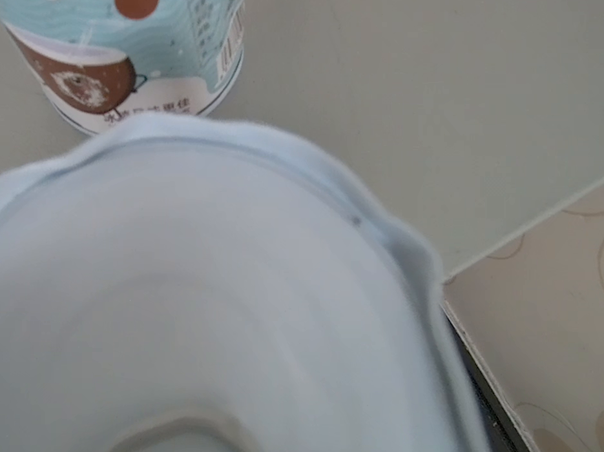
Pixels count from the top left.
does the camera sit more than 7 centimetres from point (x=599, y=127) Yes
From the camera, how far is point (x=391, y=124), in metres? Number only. 0.145
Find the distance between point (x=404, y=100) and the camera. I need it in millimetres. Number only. 148
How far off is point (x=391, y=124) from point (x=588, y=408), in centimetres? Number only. 38.2
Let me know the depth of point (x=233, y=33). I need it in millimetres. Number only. 124
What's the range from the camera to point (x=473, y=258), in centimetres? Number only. 13.5
